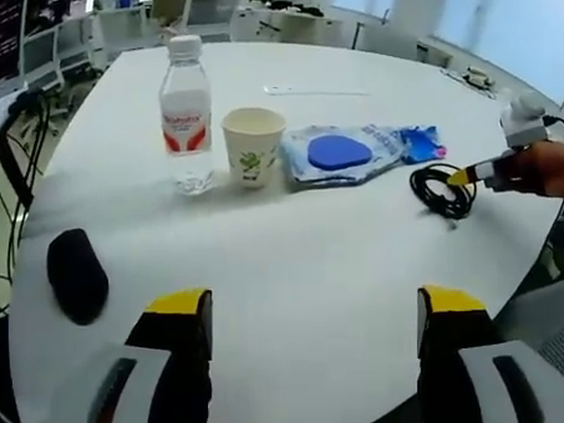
Operator: Suppose the paper cup gets carried past the blue disc to its far side. Would it go right or left across the image?
[1] left
[2] right
Robot: 2
Operator: Someone named the side of the blue disc that the paper cup is on and got it wrong. Which side did they name, left or right?
[1] right
[2] left
Robot: 1
Operator: From the camera's own point of view, is the blue packet at x=418, y=142 toward its right or left?
[1] right
[2] left
Robot: 1
Operator: Between the blue packet at x=418, y=142 and the image centre, which has the larger pixel x-coordinate, the object or the centre?
[1] the centre
[2] the object
Robot: 2
